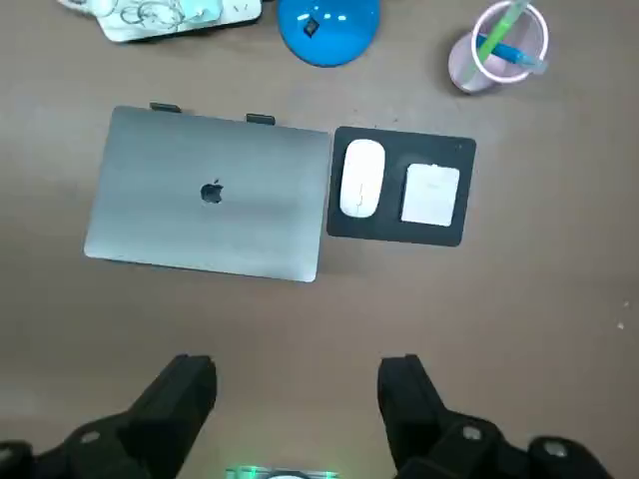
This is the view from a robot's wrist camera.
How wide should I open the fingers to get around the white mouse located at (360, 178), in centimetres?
Approx. 5.9 centimetres.
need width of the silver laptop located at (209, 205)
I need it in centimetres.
Approx. 21.0 centimetres.
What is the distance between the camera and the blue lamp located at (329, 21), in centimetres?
Approx. 53.0 centimetres.
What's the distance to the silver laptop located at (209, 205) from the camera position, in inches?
Approx. 20.3 inches.
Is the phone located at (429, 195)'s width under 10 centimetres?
Yes.
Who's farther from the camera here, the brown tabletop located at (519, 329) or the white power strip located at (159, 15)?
The brown tabletop.
